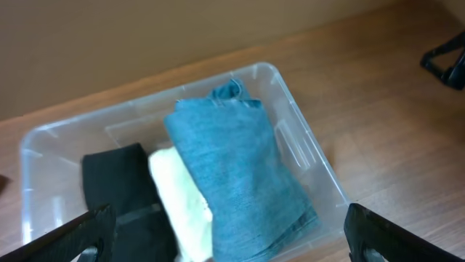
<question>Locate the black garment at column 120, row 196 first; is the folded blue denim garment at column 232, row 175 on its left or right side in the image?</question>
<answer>Right</answer>
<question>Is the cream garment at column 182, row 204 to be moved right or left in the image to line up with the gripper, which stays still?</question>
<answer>Right</answer>
